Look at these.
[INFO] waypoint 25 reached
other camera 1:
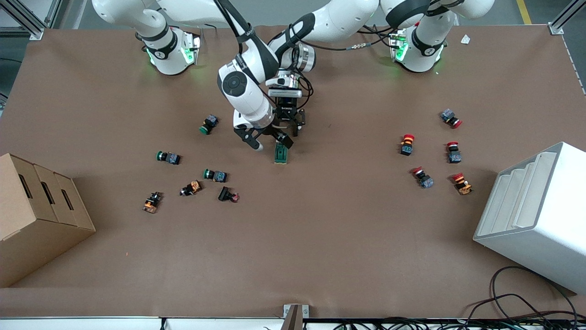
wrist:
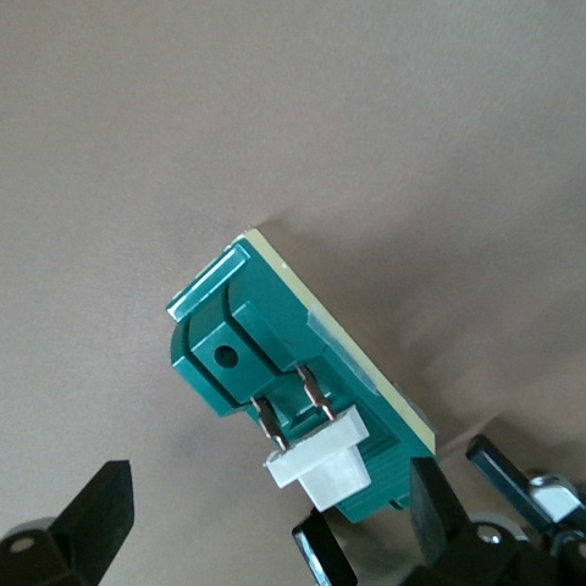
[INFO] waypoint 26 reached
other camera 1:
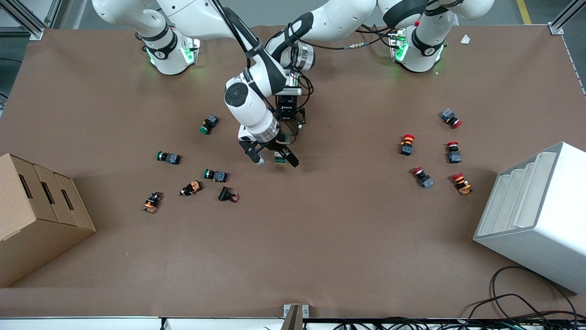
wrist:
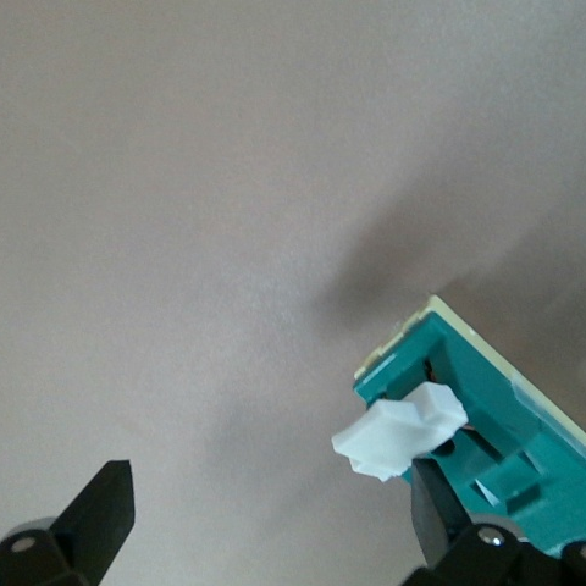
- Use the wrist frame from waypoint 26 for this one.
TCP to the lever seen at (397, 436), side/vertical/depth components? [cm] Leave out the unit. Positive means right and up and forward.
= (4.0, 1.8, -1.6)
